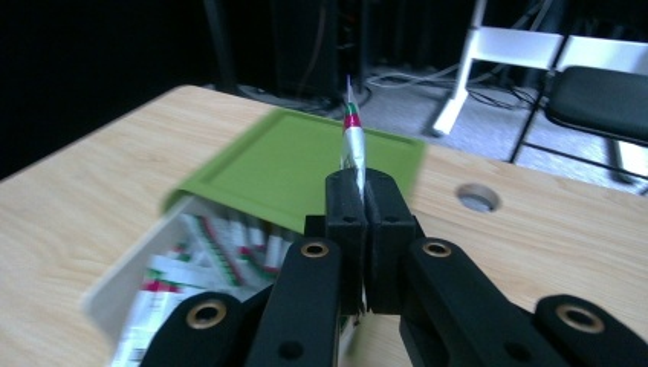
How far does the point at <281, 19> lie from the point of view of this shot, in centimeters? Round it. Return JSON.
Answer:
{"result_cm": 163}
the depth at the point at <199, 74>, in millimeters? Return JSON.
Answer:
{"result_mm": 1681}
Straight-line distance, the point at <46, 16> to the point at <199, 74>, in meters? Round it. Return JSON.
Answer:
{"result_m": 0.71}
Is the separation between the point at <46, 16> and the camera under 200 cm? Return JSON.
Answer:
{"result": true}
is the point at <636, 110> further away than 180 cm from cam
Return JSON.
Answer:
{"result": false}
